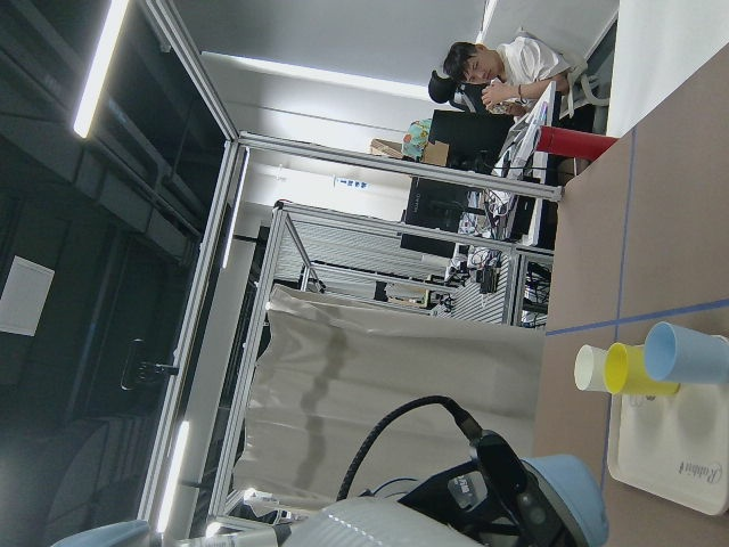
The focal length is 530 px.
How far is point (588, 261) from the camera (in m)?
1.182
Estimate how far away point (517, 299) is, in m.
2.000
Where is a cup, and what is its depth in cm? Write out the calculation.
Pixel: (681, 353)
Endpoints: (685, 382), (689, 330)
Span in the image = √((689 - 685)² + (382 - 330)²) = 52 px
True span ≈ 6.5 cm
Depth = focal length · true span / span in the image = 530 · 6.5 / 52 = 66.2 cm
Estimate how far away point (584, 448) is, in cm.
103.2
